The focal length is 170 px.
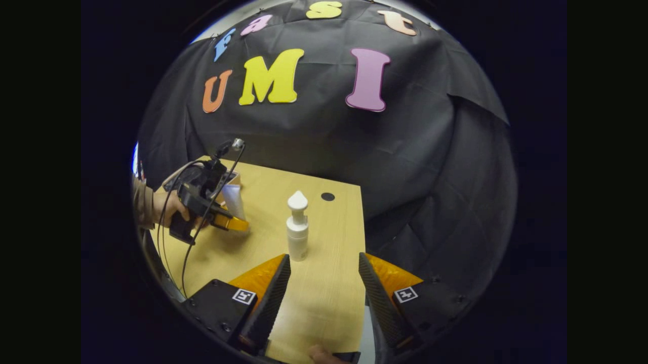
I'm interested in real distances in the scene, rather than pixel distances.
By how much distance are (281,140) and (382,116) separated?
1.586 ft

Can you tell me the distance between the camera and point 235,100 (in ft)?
2.078

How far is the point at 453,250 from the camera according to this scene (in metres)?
0.608

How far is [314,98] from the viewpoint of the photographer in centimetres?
60.6

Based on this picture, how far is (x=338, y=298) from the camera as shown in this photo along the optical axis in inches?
12.87

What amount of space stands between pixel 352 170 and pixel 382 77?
0.534m

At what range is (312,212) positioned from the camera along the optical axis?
593mm

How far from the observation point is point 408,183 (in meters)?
0.796

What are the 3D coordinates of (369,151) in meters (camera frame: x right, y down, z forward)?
(0.224, -0.242, 0.723)

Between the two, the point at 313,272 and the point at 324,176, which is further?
the point at 324,176

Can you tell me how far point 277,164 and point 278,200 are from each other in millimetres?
292

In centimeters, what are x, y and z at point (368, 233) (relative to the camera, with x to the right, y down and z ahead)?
(30.8, 27.0, 104.0)

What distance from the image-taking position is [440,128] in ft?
1.951

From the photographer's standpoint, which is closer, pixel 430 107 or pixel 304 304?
pixel 304 304

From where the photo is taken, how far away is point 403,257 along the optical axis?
1003 mm

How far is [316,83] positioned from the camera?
1.861ft

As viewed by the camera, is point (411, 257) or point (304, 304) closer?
point (304, 304)

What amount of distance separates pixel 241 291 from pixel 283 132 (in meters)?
0.766

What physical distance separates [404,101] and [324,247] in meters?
0.748

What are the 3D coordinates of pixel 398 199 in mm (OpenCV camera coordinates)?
(430, 12, 860)

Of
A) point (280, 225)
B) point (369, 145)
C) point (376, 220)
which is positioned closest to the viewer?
point (280, 225)

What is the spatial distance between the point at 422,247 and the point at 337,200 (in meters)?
0.669

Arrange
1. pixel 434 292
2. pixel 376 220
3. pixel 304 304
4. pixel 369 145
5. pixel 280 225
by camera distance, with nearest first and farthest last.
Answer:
pixel 434 292
pixel 304 304
pixel 280 225
pixel 369 145
pixel 376 220
